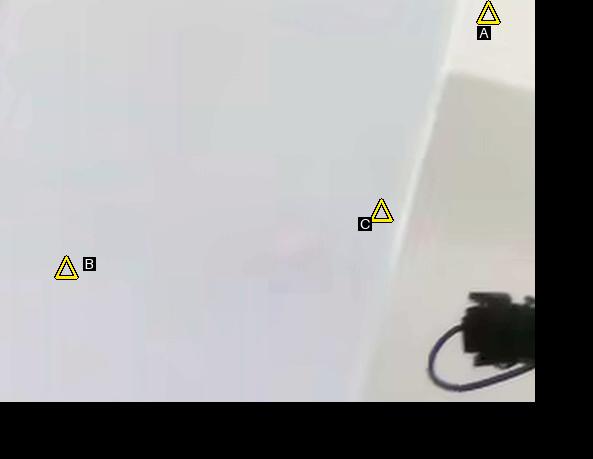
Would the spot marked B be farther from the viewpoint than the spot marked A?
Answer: no
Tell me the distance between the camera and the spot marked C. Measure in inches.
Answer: about 37.1 in
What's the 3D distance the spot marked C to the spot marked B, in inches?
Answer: about 10.1 in
